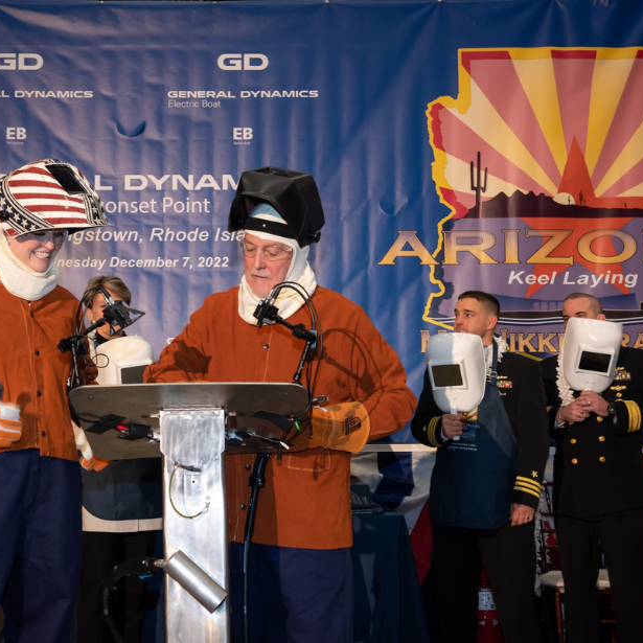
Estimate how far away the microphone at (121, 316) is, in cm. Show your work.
Edge pixels: (102, 309), (145, 312)
Actual size across the view ≈ 10.4 cm
Apparent size = √((145 - 102)² + (312 - 309)²) = 43 px
Focal length ≈ 810 px
Depth = focal length · actual size / apparent size = 810 · 10.4 / 43 = 195.9 cm
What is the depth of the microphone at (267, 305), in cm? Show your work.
Edge pixels: (275, 287), (275, 322)
Actual size across the view ≈ 8.1 cm
Apparent size = 322 - 287 = 35 px
Depth = focal length · actual size / apparent size = 810 · 8.1 / 35 = 187.5 cm
